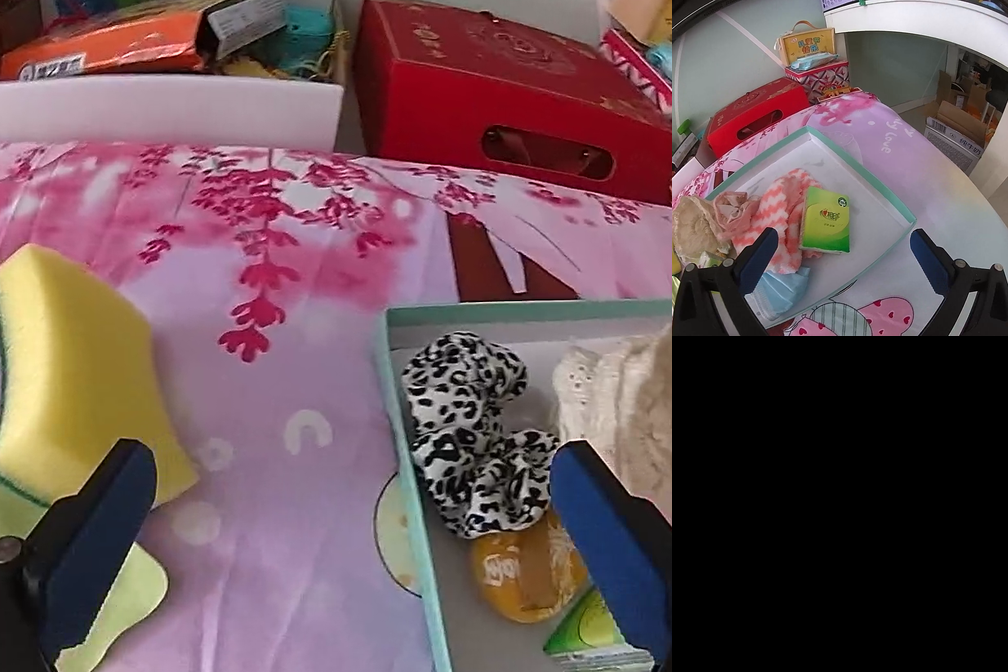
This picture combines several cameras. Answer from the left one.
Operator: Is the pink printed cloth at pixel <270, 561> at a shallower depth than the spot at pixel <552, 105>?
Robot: Yes.
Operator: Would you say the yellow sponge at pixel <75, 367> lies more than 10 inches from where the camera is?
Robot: No.
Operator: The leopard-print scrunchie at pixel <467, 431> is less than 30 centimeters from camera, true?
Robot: Yes.
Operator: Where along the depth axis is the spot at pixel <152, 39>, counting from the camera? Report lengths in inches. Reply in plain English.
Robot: The distance between the lens and the spot at pixel <152, 39> is 12.3 inches.
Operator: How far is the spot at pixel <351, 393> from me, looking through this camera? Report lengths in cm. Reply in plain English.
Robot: The camera sees the spot at pixel <351, 393> at a depth of 22.7 centimeters.
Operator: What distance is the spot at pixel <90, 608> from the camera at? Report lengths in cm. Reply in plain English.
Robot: The spot at pixel <90, 608> appears at a camera distance of 7.2 centimeters.
